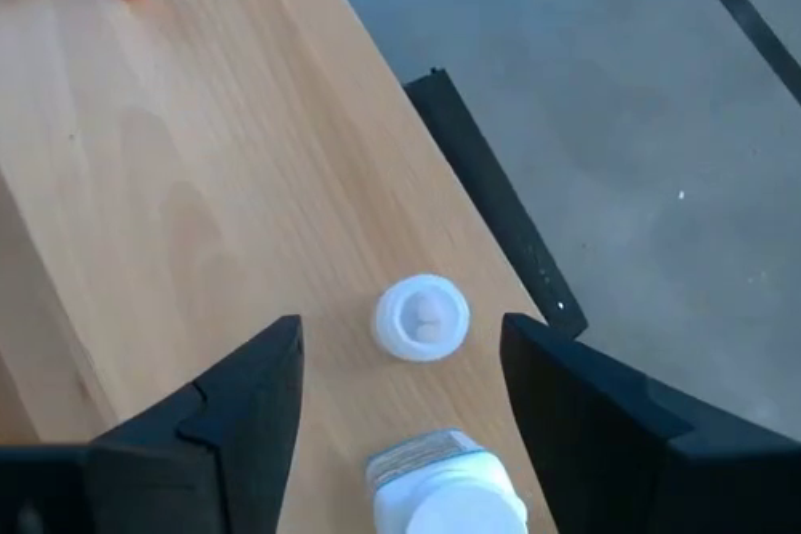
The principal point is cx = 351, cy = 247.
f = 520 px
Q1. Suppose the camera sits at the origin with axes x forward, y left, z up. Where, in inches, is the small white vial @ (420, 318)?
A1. 7.4, -0.9, -1.0

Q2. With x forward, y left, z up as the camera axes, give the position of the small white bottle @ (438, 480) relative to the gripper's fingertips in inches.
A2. 2.1, -0.5, -2.1

